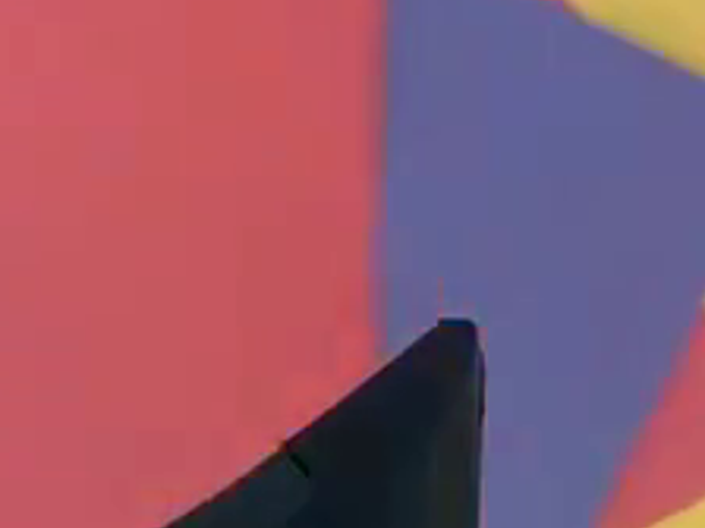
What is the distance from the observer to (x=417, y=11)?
0.241 meters

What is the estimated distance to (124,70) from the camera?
0.245m

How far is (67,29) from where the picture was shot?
0.244 meters

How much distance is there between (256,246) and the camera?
25.2 cm

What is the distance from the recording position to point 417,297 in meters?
0.254

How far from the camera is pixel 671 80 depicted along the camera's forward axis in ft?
0.797

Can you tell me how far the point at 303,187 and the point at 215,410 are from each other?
58 millimetres

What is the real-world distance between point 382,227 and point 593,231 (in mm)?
52

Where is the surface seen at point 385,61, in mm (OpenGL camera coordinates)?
(8, 49, -244)

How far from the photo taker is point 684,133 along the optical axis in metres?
0.245

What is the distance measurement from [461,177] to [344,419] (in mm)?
172

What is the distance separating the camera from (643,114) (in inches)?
9.62

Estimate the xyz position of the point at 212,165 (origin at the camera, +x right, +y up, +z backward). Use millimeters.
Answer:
(-32, 24, -249)

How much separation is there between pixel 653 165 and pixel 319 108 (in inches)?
3.27

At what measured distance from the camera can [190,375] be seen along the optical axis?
25.8 cm

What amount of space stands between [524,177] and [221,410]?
0.093 metres

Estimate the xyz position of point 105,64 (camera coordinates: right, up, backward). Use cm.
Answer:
(-5.5, 4.6, -24.5)

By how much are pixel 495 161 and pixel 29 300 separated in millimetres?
114
